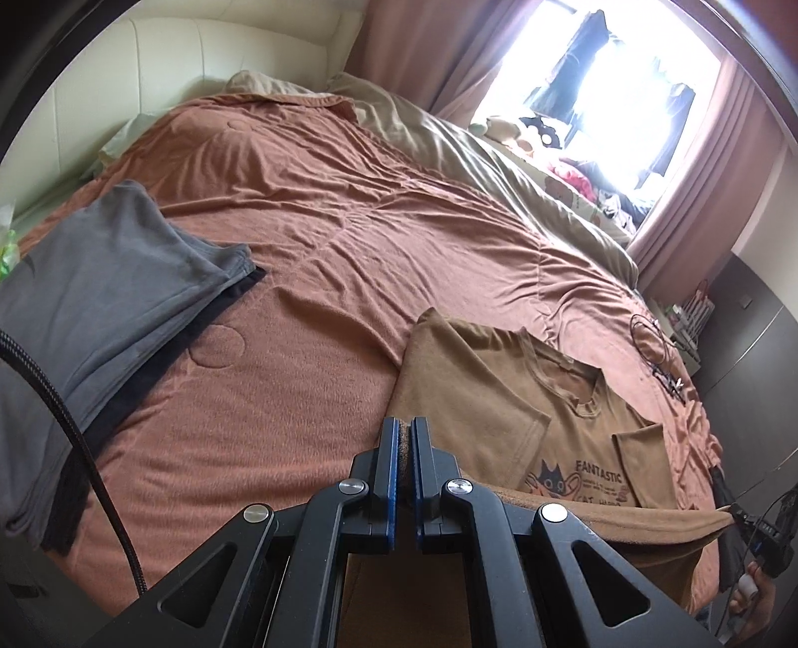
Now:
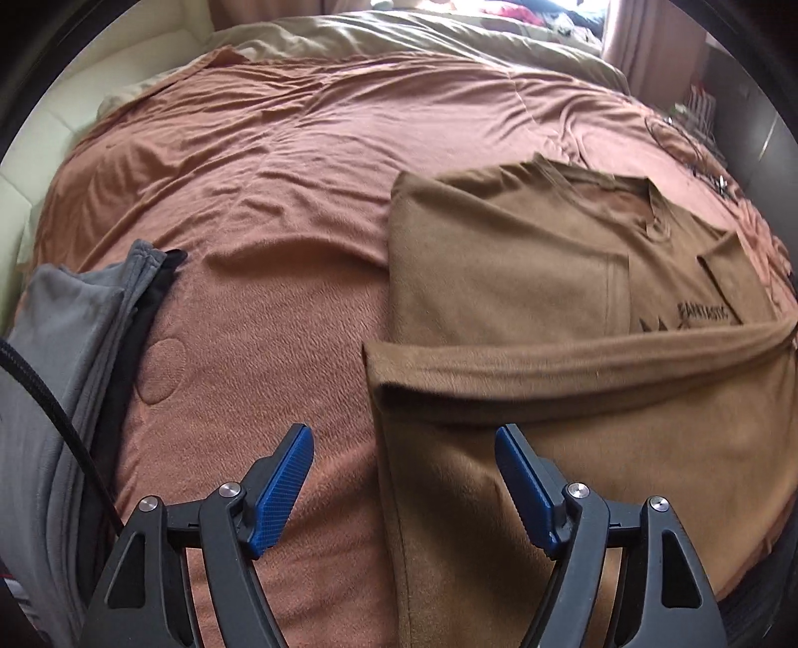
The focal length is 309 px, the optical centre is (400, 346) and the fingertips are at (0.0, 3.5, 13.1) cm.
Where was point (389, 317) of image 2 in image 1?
[392, 397]
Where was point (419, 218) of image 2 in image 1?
[429, 345]
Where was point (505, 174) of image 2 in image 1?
[494, 336]
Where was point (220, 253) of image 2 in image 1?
[292, 294]
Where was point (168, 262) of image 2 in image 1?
[254, 274]
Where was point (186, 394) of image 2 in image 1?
[236, 374]
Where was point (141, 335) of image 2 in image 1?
[213, 313]
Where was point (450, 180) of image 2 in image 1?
[457, 327]
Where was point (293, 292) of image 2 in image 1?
[336, 352]
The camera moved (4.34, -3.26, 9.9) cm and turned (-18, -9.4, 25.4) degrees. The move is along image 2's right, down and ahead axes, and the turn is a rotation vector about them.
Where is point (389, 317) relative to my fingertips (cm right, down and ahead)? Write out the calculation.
Same point in image 1: (392, 397)
Lens distortion: small
Corrected for the turn = (392, 397) rotated by (18, 9.4, -25.4) degrees = (443, 289)
Parallax in x = 443 - 389 = 54 px
Pixels from centre = 443 - 400 = 43 px
Depth = (focal length * move right - pixels from centre * move ahead) / parallax = (309 * 4.34 - 43 * 9.9) / 54 = (1341.06 - 425.7) / 54 = 915.36 / 54 = 17.0 cm
Right of the camera = (x - centre x) * depth / focal length = (389 - 400) * 17.0 / 309 = -0.6 cm
Down from the camera = (y - centre y) * depth / focal length = (317 - 346) * 17.0 / 309 = -1.6 cm
Offset = (right, down, depth) - fingertips = (-0.6, -1.6, 17.0) - (0.0, 3.5, 13.1) = (-0.6, -5.1, 3.9) cm
Is that point where the fingertips would close? no
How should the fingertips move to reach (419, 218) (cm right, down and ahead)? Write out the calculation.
Same point in image 1: (429, 345)
Lens distortion: small
Corrected for the turn = (429, 345) rotated by (18, 9.4, -25.4) degrees = (457, 220)
Parallax in x = 457 - 419 = 38 px
Pixels from centre = 457 - 400 = 57 px
Depth = (focal length * move right - pixels from centre * move ahead) / parallax = (309 * 4.34 - 57 * 9.9) / 38 = (1341.06 - 564.3) / 38 = 776.76 / 38 = 20.4 cm
Right of the camera ~ 1.3 cm
Down from the camera ~ -9.1 cm
Offset = (right, down, depth) - fingertips = (1.3, -9.1, 20.4) - (0.0, 3.5, 13.1) = (1.3, -12.6, 7.3) cm
Is that point where the fingertips would close? no
